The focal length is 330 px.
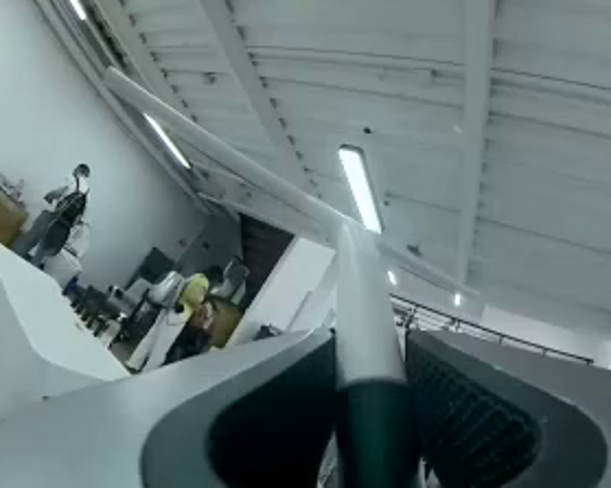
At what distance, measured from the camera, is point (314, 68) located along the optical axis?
216.4 cm

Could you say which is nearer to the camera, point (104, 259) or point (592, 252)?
point (592, 252)

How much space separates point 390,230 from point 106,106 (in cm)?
417.3

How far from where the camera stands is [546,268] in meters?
2.708

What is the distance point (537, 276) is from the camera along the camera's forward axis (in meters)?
2.936

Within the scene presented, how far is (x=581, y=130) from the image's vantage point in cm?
133.8

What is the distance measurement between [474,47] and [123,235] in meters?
5.592

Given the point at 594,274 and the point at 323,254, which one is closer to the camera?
the point at 594,274

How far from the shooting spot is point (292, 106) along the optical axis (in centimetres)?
271.4

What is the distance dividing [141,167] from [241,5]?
12.152ft

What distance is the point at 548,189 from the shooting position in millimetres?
1861

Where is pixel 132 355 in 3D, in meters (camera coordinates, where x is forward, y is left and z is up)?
(4.266, 2.246, -1.486)

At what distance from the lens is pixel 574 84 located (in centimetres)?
115.1

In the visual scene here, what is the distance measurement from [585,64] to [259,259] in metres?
5.286

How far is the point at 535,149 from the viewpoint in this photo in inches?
65.00

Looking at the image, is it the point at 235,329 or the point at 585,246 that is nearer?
the point at 585,246

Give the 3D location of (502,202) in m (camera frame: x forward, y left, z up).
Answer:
(2.268, -1.526, 0.279)
